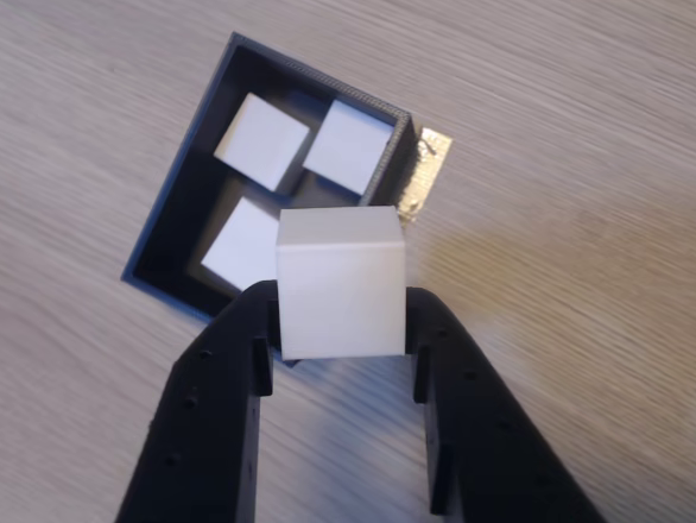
> distance from camera to the point at x=473, y=514? Answer in a sentence.
The point at x=473, y=514 is at a depth of 2.5 inches.
> Which sits further from the lens, the point at x=483, y=487 or the point at x=189, y=249? Answer in a sentence.
Comparing the point at x=483, y=487 and the point at x=189, y=249, the more distant object is the point at x=189, y=249.
> The point at x=454, y=422 and the point at x=131, y=276: which of them is farther from the lens? Answer in a sentence.
Between the point at x=454, y=422 and the point at x=131, y=276, the object deeper in the scene is the point at x=131, y=276.
> How far is the point at x=454, y=422 away from the point at x=214, y=226? Answer in a sentence.
The distance separating the point at x=454, y=422 and the point at x=214, y=226 is roughly 5.6 inches.
> Report the depth value at the point at x=214, y=226. Answer in a sentence.
In this image, the depth of the point at x=214, y=226 is roughly 7.3 inches.
